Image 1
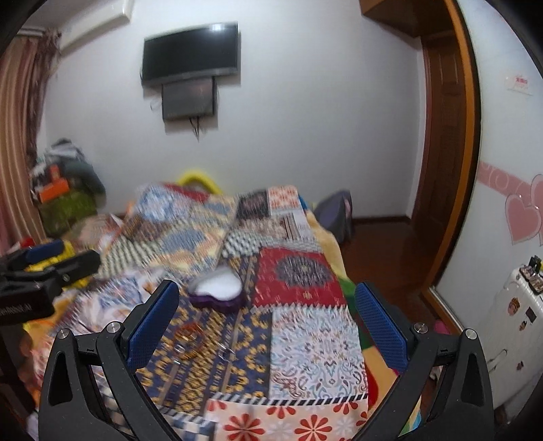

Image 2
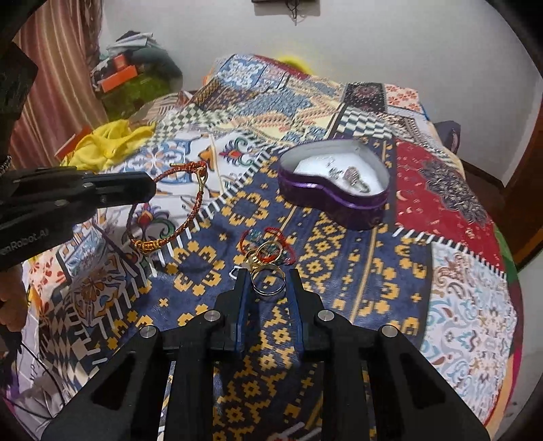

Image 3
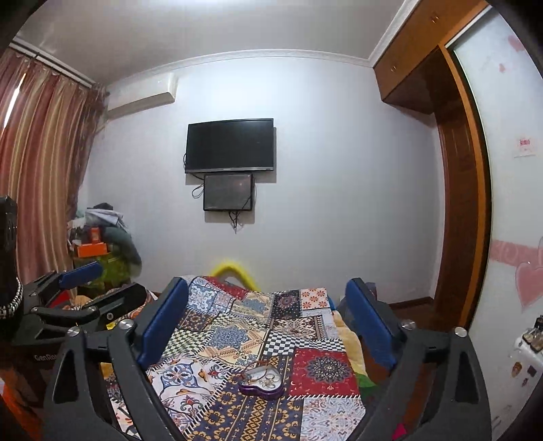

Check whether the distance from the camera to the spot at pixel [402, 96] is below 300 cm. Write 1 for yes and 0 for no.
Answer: 1
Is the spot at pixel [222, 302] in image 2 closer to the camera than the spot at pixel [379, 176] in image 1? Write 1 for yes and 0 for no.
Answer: 1
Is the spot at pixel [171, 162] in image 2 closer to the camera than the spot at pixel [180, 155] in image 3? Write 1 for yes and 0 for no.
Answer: 1
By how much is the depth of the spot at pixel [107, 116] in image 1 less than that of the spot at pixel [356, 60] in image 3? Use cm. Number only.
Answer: 31
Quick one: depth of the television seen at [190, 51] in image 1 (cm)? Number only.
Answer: 105
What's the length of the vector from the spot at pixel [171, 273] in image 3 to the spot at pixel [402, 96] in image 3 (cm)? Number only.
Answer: 270
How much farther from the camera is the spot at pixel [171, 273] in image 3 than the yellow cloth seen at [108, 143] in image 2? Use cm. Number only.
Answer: 127
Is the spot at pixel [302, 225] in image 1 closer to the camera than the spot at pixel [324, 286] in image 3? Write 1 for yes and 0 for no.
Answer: 1
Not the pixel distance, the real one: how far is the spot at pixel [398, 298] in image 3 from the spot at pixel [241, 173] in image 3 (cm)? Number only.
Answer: 187
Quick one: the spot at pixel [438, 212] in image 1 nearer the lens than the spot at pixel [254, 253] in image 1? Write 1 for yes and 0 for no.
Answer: 0
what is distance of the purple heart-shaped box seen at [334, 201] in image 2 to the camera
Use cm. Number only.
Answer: 15
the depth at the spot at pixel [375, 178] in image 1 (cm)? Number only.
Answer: 169
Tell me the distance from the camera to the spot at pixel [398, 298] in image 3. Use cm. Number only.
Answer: 167
